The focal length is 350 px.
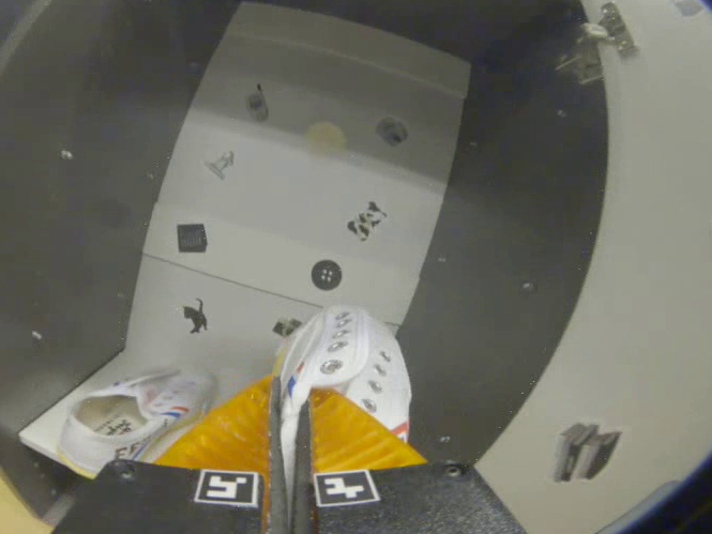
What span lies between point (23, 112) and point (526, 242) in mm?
347

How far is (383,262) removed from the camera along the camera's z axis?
1.426 ft

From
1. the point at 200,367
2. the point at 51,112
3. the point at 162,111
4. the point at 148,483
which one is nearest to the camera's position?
the point at 148,483

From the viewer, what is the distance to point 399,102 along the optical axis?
0.412 meters

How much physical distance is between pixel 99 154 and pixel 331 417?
269 mm

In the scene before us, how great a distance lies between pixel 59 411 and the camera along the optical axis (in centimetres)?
21.6

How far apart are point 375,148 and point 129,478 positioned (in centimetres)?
43.3

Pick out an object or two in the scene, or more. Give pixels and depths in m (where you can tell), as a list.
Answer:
- white cabinet door (667, 280)
- dark grey shoe cabinet (57, 206): 0.177 m

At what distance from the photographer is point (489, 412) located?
213 mm

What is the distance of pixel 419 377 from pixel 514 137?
0.929 ft

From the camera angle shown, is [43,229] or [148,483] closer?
[148,483]

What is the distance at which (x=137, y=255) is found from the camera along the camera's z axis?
1.185ft

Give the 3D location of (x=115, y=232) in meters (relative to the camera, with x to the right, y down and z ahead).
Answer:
(-0.237, -0.038, 0.288)

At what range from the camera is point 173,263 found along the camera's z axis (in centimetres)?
39.0

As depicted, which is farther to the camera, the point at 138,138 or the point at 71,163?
the point at 138,138

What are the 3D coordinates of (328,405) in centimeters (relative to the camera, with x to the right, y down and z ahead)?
(-0.9, 6.1, 12.7)

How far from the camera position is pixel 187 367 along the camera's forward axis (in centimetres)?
41.0

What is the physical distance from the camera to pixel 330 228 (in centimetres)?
41.8
